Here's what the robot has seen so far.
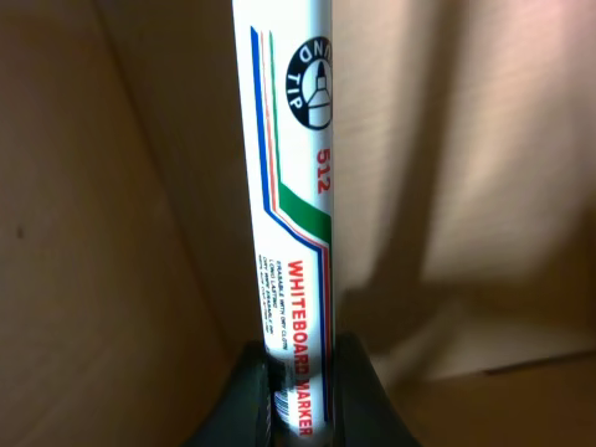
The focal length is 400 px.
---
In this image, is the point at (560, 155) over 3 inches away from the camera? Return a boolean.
true
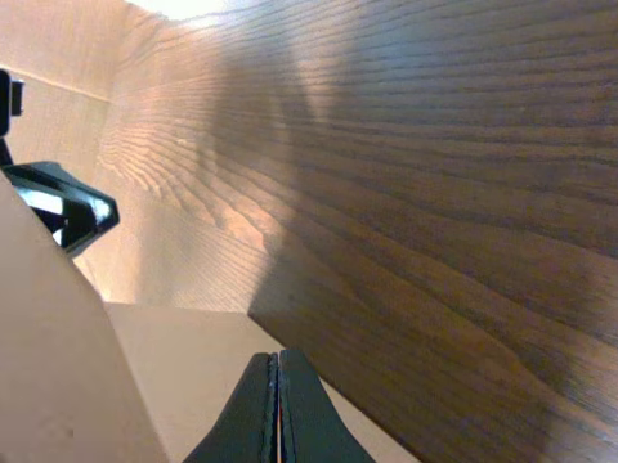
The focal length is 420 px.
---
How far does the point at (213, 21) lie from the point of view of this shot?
17.0 inches
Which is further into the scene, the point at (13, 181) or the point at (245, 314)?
the point at (245, 314)
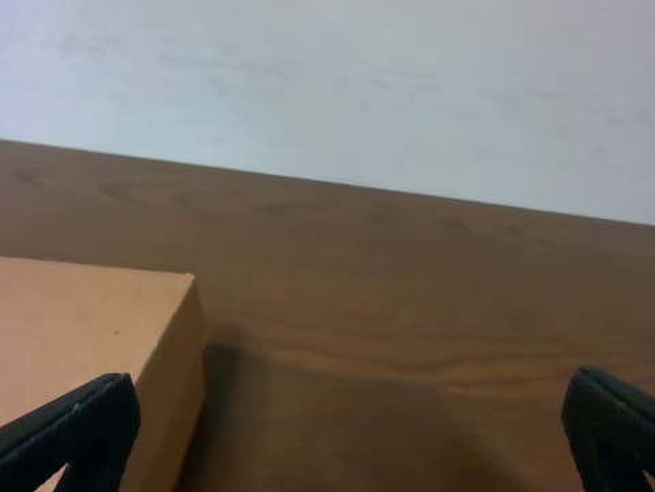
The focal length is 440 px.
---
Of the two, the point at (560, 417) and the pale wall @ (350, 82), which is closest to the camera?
the point at (560, 417)
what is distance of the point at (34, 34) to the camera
22.5 inches
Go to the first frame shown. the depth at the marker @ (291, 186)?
2.5 inches
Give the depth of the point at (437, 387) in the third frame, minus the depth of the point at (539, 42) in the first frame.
8.1 inches
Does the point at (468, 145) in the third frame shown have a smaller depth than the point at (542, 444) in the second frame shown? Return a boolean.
false
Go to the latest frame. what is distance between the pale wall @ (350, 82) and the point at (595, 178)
13.5 inches
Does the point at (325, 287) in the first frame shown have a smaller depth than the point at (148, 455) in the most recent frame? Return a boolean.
true
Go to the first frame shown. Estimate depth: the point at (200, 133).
5.1 inches
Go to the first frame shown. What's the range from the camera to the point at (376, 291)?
5.5 inches
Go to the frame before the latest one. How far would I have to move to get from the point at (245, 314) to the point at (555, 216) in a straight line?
7.9 inches
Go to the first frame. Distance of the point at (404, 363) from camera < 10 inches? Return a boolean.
true
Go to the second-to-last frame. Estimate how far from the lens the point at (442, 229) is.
7.0 inches
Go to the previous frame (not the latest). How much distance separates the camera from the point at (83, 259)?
32.3 inches
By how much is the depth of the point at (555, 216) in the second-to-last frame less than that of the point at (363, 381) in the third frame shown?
6.8 inches
